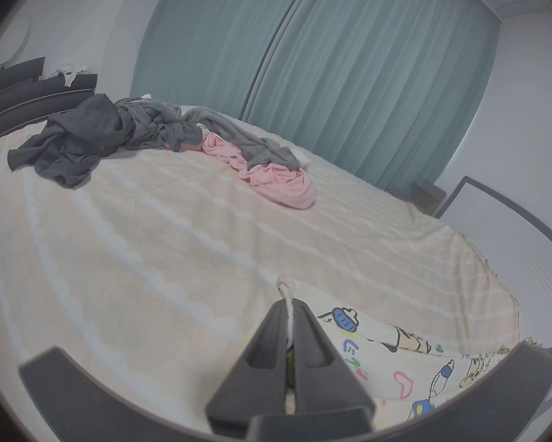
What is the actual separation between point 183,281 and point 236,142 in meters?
0.34

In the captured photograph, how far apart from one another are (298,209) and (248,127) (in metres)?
0.82

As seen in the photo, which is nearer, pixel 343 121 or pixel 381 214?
pixel 381 214

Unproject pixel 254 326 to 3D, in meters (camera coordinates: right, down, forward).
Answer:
(-0.021, 0.095, 0.138)

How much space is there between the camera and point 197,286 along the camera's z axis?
0.15m

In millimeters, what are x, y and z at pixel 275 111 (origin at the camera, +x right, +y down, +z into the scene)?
(-12, -843, 1152)

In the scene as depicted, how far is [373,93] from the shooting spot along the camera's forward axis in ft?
3.00

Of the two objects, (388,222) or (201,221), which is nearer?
(201,221)

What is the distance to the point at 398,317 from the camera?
191 millimetres

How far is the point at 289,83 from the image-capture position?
1028 millimetres

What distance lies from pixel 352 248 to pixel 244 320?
23.9 centimetres

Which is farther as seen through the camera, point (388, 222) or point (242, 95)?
point (242, 95)

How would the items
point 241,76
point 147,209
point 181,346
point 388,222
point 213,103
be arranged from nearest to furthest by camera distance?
1. point 181,346
2. point 147,209
3. point 388,222
4. point 241,76
5. point 213,103

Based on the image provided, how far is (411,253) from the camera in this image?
1.235ft

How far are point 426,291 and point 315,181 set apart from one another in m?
0.45

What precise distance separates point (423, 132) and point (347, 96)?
27.71 inches

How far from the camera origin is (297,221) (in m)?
0.31

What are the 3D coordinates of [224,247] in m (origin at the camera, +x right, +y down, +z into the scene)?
(-0.063, 0.032, 0.199)

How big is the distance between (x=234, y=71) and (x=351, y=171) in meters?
1.26

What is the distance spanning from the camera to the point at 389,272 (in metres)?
0.28

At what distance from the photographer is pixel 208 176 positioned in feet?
1.03

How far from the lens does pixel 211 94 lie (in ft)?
3.81

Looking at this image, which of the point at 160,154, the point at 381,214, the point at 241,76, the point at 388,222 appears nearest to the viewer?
the point at 160,154
